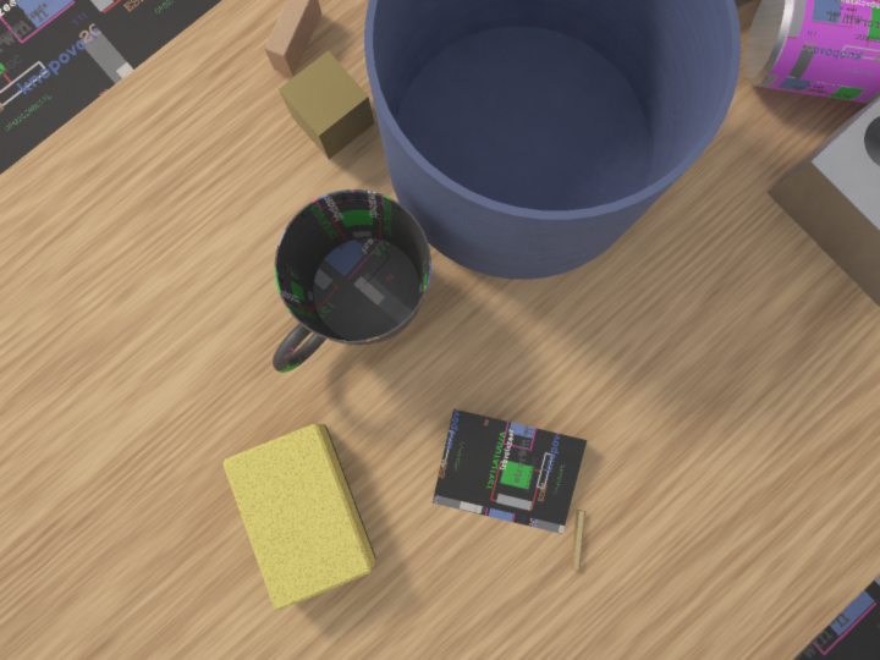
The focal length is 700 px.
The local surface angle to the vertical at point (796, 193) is 0 degrees.
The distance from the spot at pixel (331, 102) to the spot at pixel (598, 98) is 204 mm.
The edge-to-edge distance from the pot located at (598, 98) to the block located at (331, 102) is 12 mm.
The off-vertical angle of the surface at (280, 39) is 90 degrees.
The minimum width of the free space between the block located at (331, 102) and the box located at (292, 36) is 25 mm.
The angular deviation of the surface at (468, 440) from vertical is 75 degrees.
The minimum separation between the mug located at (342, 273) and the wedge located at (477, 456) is 66 mm.
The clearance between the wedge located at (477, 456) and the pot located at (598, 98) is 104 mm.
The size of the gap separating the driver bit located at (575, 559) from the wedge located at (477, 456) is 6 mm.
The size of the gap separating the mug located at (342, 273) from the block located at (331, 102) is 62 mm.
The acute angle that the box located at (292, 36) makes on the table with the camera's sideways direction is 68 degrees.
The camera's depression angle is 82 degrees.
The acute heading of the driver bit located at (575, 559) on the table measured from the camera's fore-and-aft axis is 8 degrees.
